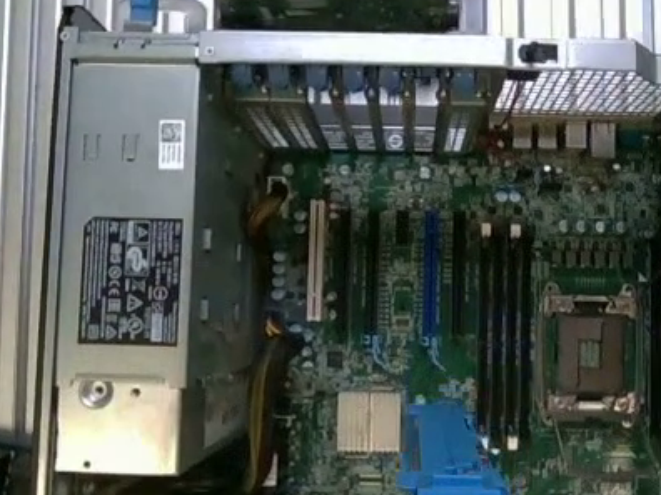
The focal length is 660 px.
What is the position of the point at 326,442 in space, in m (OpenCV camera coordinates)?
(-0.002, 0.140, 0.465)

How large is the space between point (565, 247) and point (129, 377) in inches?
11.94

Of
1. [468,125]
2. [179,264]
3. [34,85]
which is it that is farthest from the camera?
[34,85]

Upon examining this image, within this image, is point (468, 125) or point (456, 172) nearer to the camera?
point (468, 125)

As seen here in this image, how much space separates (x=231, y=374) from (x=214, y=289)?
6.6 cm

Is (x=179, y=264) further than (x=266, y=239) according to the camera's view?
No

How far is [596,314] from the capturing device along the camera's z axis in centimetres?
45.2

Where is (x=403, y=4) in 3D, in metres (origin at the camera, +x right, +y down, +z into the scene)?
(0.049, -0.161, 0.443)

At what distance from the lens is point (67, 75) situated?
14.08 inches

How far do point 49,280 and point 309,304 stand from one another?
0.173 meters

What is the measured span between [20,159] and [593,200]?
17.05 inches

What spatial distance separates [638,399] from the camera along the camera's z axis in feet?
1.437

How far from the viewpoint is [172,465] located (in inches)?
12.96

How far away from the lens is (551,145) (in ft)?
1.500

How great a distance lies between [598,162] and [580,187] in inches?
0.90

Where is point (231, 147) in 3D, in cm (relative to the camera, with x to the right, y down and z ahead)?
(-5.8, -5.9, 40.8)

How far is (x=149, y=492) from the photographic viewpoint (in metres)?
0.400

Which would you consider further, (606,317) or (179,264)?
(606,317)

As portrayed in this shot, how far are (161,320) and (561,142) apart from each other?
297 mm

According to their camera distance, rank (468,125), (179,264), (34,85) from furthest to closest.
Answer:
(34,85), (468,125), (179,264)

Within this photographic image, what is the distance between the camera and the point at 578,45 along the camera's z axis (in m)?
0.328

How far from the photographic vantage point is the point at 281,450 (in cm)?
47.0

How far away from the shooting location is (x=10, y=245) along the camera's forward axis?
0.530m
